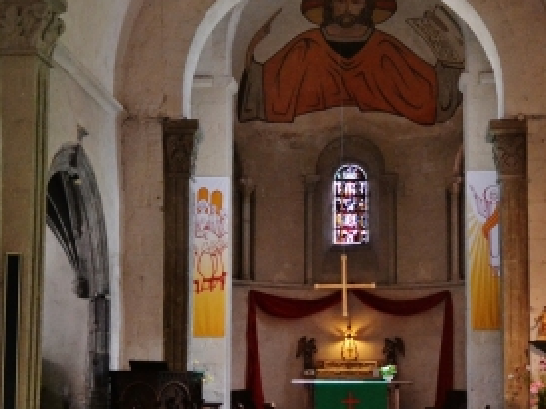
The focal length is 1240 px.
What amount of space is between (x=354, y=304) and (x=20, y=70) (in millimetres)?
15519

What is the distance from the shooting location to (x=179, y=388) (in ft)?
47.9

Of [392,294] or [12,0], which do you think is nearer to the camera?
[12,0]

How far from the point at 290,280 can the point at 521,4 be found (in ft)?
37.8

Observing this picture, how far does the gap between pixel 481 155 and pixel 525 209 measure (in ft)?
13.8

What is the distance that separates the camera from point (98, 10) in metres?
15.3

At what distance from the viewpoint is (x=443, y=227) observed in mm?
26724

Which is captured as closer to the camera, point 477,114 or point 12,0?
point 12,0

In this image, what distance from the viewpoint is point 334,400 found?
21.2m

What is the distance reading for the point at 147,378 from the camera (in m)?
14.6

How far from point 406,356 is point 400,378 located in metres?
0.48

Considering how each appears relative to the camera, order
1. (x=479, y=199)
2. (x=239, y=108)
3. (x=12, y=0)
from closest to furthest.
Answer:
(x=12, y=0), (x=479, y=199), (x=239, y=108)

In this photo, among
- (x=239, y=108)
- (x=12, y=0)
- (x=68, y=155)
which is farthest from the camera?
(x=239, y=108)

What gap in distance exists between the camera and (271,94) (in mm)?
25879

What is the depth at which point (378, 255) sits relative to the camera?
88.9 ft

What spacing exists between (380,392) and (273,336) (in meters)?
5.36

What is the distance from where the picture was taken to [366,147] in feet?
89.2

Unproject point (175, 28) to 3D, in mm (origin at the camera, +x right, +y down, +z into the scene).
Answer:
(-1331, -2410, 17104)

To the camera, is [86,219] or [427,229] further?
[427,229]

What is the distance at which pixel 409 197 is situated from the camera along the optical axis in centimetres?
2715

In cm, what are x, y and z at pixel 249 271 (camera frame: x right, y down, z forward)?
(-50, 141, 2648)

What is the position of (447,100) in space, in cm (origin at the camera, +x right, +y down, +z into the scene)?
(364, -217, 2581)

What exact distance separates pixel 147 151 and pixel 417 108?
408 inches
